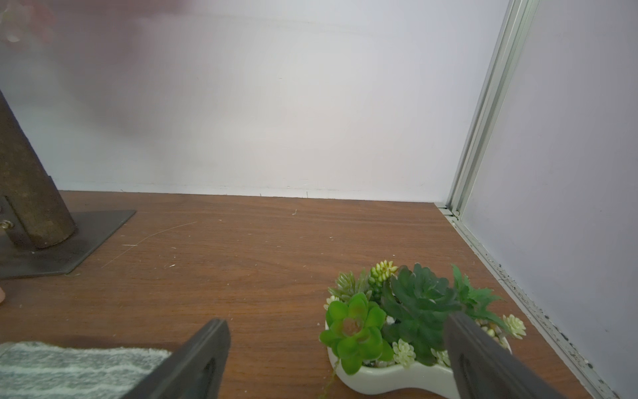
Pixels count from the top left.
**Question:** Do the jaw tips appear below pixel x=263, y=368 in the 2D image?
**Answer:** no

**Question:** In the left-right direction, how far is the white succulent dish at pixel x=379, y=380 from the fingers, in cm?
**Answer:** right: 4

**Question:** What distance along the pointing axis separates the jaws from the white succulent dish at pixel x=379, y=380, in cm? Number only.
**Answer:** 3

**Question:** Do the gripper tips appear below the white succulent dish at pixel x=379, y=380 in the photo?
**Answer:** no

